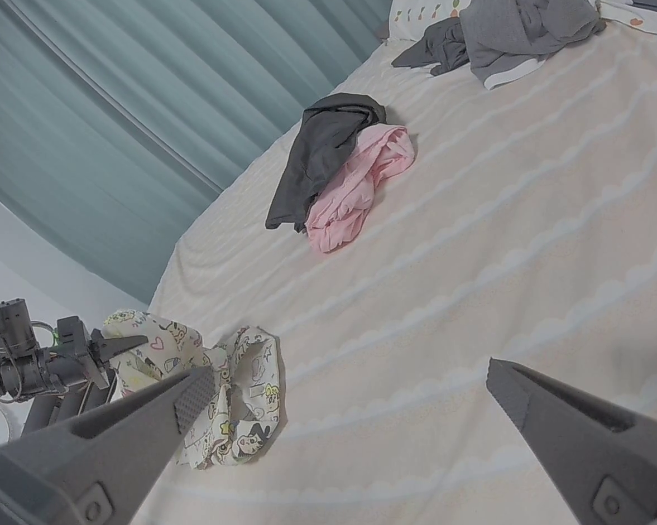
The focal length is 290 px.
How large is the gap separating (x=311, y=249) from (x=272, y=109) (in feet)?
4.225

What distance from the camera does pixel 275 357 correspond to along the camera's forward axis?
417mm

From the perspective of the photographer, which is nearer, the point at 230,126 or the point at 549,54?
the point at 549,54

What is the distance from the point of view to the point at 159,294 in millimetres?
1262

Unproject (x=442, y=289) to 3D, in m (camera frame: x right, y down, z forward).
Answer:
(0.117, 0.029, 0.286)

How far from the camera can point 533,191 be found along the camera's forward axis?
0.838ft

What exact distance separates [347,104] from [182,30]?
1.357m

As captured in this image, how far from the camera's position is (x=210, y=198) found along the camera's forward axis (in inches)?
72.26

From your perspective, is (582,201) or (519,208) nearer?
(582,201)

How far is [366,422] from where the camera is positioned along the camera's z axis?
267 mm

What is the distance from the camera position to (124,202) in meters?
1.803

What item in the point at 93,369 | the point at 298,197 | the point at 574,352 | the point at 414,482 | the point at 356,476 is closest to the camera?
the point at 574,352

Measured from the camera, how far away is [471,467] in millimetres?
182

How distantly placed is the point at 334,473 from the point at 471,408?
0.493ft

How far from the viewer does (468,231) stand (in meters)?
0.296

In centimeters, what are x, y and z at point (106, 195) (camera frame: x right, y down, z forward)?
(-160.9, -43.6, 175.1)

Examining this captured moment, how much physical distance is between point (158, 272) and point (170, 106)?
4.650ft

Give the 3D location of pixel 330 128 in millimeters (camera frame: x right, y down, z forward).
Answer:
(3, -239, 483)

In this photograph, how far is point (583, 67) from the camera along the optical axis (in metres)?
0.261

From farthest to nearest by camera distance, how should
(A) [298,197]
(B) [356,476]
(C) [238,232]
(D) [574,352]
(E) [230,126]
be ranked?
(E) [230,126]
(C) [238,232]
(A) [298,197]
(B) [356,476]
(D) [574,352]

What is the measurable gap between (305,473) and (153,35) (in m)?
1.875

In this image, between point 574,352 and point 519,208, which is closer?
point 574,352

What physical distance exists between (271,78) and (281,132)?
313mm
